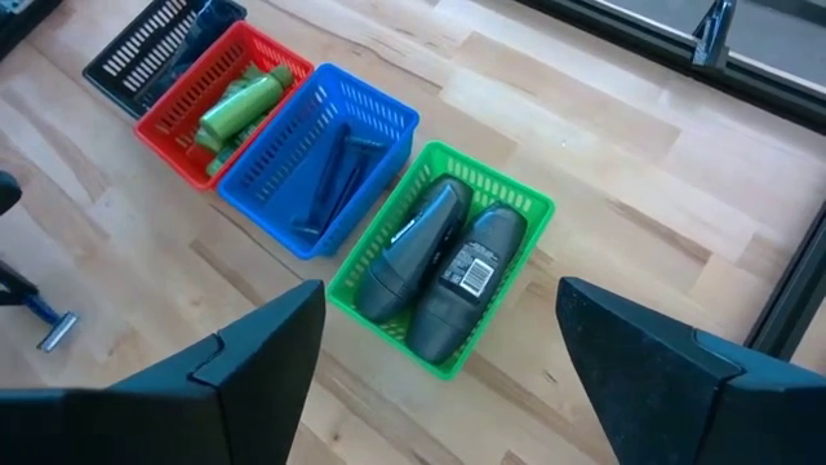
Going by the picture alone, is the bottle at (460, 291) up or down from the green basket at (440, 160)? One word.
down

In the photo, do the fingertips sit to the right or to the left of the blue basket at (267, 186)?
right

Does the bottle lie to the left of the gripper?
Nope.

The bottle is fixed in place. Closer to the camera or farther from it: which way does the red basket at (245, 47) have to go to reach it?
closer

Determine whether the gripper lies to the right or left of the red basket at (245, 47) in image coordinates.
right

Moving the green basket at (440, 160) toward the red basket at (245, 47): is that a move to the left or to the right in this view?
left

